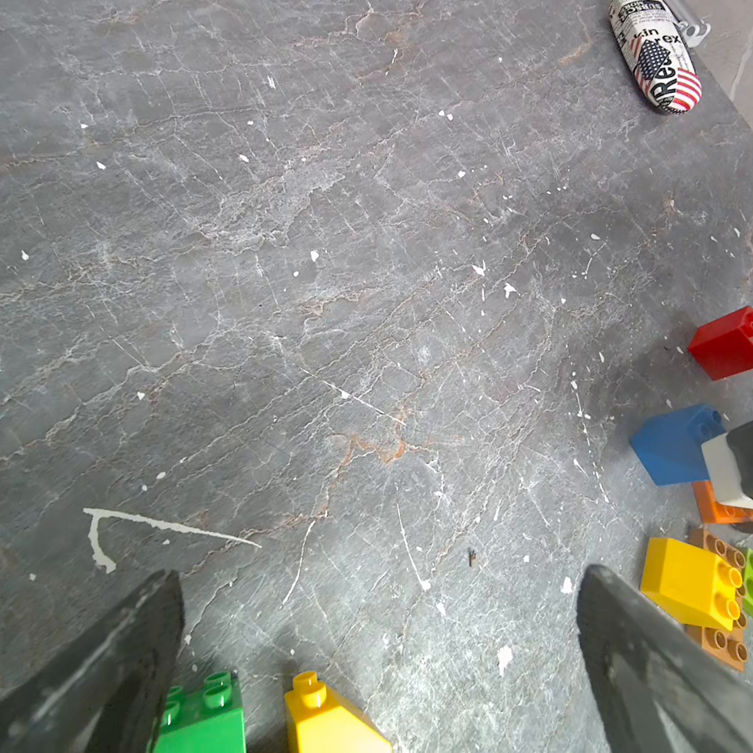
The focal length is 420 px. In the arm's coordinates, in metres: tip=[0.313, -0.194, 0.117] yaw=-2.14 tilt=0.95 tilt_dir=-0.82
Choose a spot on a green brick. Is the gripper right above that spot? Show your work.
Green brick: at (201, 715)
Going straight down, the gripper lands at: (302, 585)
Gap right in the picture ≈ -0.034 m
Gap up in the picture ≈ -0.034 m
Picture right, in the arm's axes = (cos(yaw), sin(yaw)) = (cos(-2.14), sin(-2.14)) = (-0.539, -0.842)
Picture up, in the arm's axes = (-sin(yaw), cos(yaw)) = (0.842, -0.539)
Move = gap right × picture right + gap up × picture up = -0.034 × (-0.539, -0.842) + (-0.034) × (0.842, -0.539) = (-0.010, 0.047) m
New position = tip + move = (0.313, -0.194) + (-0.010, 0.047) = (0.303, -0.147) m
Distance to move = √((-0.010)² + 0.047²) = 0.048 m
Lined up (within 0.02 m)? 0.048 ≥ 0.02, so no
